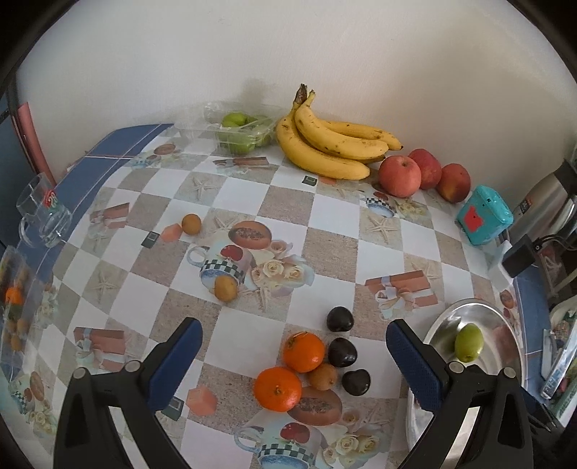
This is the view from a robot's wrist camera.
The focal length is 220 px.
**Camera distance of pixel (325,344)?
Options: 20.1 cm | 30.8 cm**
20.1 cm

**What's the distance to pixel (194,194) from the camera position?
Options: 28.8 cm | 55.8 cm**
28.8 cm

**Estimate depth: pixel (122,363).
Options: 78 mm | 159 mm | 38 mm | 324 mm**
159 mm

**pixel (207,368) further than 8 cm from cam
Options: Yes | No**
Yes

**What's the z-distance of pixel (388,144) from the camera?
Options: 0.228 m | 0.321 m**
0.321 m

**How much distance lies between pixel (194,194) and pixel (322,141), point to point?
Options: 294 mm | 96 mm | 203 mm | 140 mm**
203 mm

